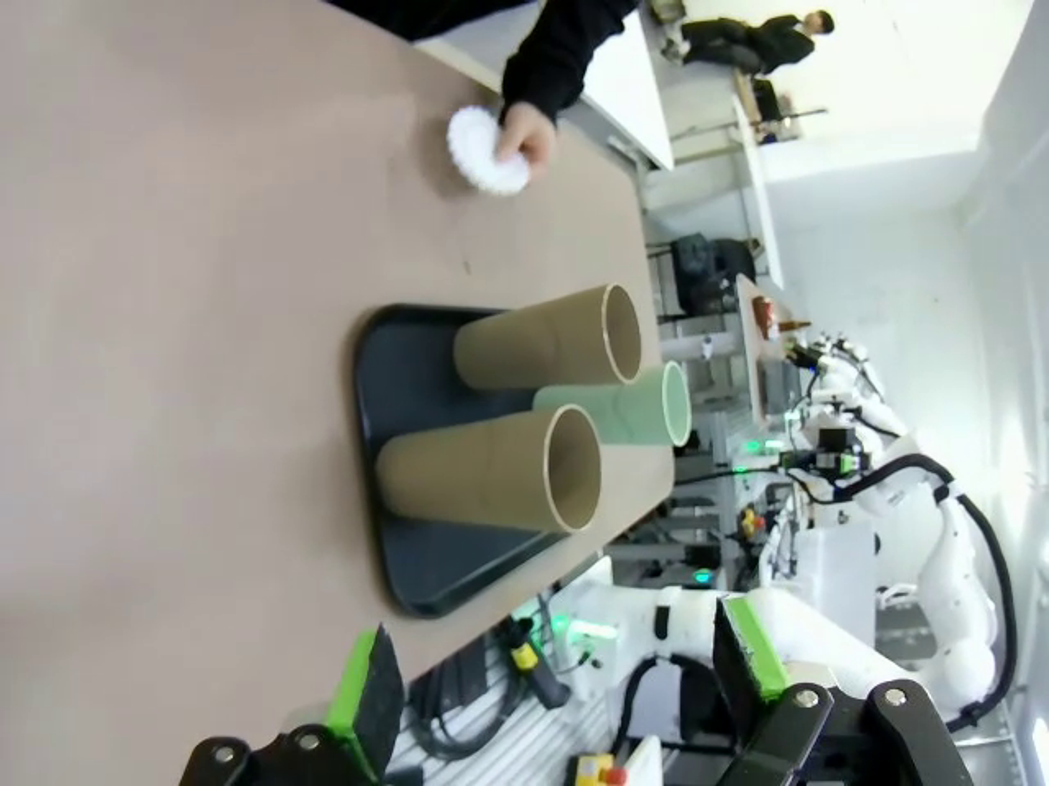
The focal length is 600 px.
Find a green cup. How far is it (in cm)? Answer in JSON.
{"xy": [646, 410], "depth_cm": 59.3}
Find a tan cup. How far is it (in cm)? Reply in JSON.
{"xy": [522, 470], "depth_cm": 36.4}
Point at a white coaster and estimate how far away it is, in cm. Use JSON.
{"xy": [471, 130], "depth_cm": 56.6}
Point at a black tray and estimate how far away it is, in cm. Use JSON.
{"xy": [438, 564], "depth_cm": 50.0}
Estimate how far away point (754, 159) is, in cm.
304.0
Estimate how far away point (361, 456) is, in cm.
44.1
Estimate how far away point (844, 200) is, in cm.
350.4
